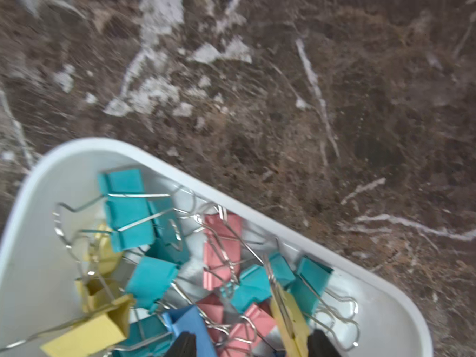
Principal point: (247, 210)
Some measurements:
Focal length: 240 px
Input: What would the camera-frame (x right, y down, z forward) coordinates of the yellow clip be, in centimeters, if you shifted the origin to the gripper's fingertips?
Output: (2.6, 2.0, 5.8)
